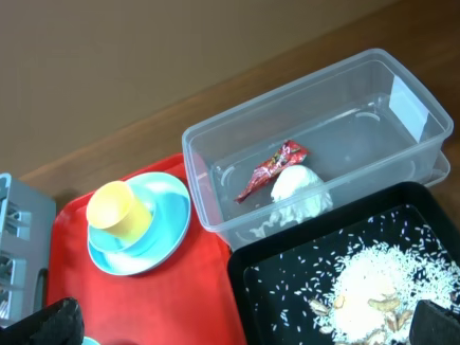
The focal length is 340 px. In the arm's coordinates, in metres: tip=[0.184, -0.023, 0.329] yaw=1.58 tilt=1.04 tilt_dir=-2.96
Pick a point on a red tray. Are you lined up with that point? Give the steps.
Red tray: pixel (159, 313)
Spot straight below the gripper: below the picture
Offset right in the picture ~ -0.223 m
Offset up in the picture ~ 0.093 m
Picture right, in the arm's axes = (cos(yaw), sin(yaw)) = (cos(1.58), sin(1.58)) = (-0.009, 1.000)
Picture up, in the arm's axes = (-sin(yaw), cos(yaw)) = (-1.000, -0.009)
Move = offset right * picture right + offset up * picture up = -0.223 * (-0.009, 1.000) + 0.093 * (-1.000, -0.009) = (-0.091, -0.224) m
Target = tip + move = (0.184, -0.023) + (-0.091, -0.224) = (0.093, -0.247) m
Distance to move = sqrt((-0.091)**2 + (-0.224)**2) = 0.242 m
Lined up (within 0.02 m)? 0.242 >= 0.02, so no
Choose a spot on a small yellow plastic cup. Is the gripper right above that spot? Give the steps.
Small yellow plastic cup: pixel (116, 213)
Spot straight below the gripper: below the picture
Offset right in the picture ~ -0.258 m
Offset up in the picture ~ 0.206 m
Picture right, in the arm's axes = (cos(yaw), sin(yaw)) = (cos(1.58), sin(1.58)) = (-0.009, 1.000)
Picture up, in the arm's axes = (-sin(yaw), cos(yaw)) = (-1.000, -0.009)
Move = offset right * picture right + offset up * picture up = -0.258 * (-0.009, 1.000) + 0.206 * (-1.000, -0.009) = (-0.204, -0.260) m
Target = tip + move = (0.184, -0.023) + (-0.204, -0.260) = (-0.020, -0.283) m
Distance to move = sqrt((-0.204)**2 + (-0.260)**2) = 0.330 m
Lined up (within 0.02 m)? 0.330 >= 0.02, so no
